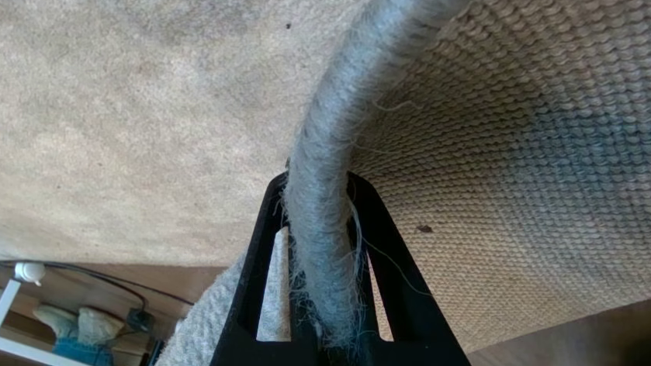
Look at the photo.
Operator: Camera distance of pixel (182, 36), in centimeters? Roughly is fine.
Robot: Around 26 cm.
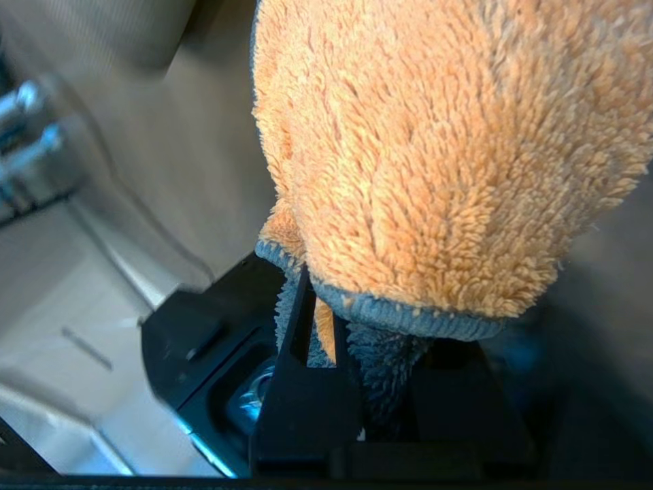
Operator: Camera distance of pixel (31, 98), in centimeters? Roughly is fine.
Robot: Around 103 cm.
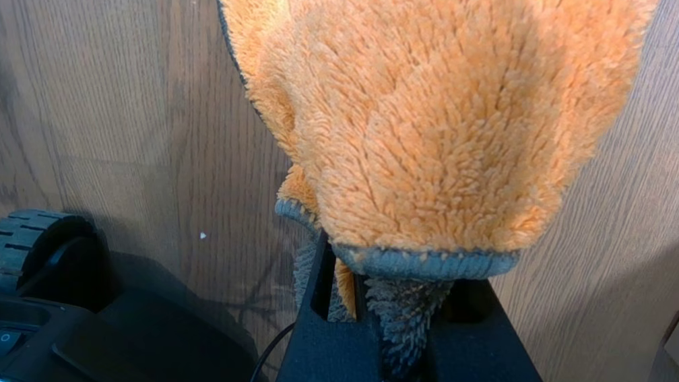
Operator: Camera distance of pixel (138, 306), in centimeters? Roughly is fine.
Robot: Around 47 cm.
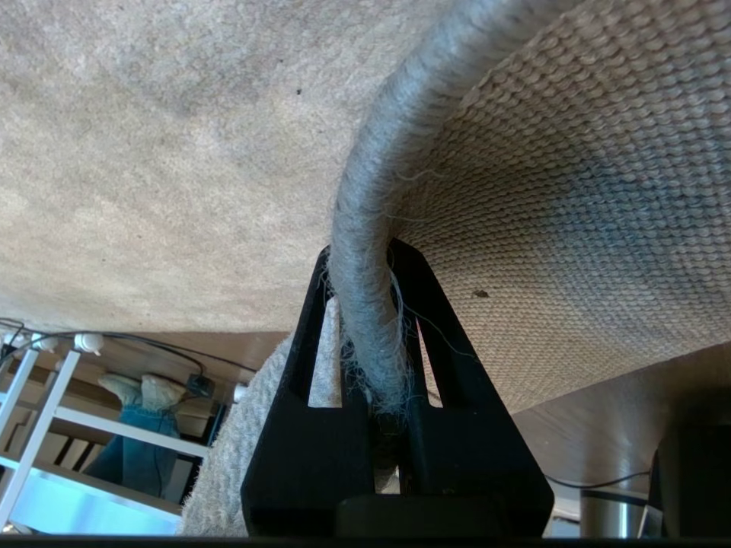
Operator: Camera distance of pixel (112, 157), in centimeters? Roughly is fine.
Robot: Around 32 cm.
